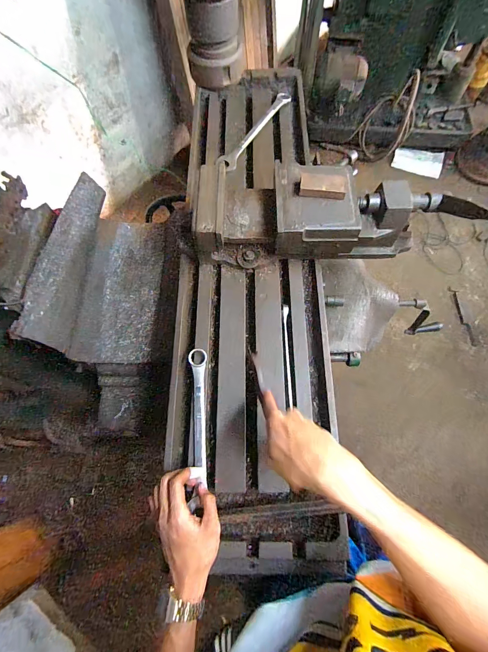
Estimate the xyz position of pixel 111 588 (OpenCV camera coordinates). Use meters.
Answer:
(-0.505, 0.997, 1.173)

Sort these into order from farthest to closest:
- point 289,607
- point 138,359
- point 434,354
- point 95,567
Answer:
1. point 434,354
2. point 95,567
3. point 138,359
4. point 289,607

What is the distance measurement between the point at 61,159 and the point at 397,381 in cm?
184.6

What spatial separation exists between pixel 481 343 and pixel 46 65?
2156 millimetres

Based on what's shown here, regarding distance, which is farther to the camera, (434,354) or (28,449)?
(434,354)

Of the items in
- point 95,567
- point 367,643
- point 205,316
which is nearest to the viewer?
point 367,643

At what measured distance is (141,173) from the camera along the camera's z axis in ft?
5.716

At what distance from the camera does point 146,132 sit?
5.318 ft

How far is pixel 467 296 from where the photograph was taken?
157.6 cm

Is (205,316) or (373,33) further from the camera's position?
(373,33)

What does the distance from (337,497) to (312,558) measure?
0.658 ft

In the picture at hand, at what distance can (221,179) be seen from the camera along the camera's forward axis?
0.526 metres

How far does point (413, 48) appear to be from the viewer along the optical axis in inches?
60.29

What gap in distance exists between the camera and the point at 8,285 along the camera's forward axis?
1.912ft

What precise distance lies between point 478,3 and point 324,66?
767 millimetres

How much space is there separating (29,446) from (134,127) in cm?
154.3

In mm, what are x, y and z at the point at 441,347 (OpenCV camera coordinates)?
(919, 100, 1466)

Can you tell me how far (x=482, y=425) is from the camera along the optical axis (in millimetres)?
1371

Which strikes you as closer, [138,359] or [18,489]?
[138,359]

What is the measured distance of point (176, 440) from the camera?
19.64 inches

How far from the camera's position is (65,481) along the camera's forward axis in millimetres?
1272

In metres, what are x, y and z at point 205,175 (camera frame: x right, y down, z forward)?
(-0.066, -0.255, 0.525)

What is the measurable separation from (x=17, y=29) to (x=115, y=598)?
2.038 m
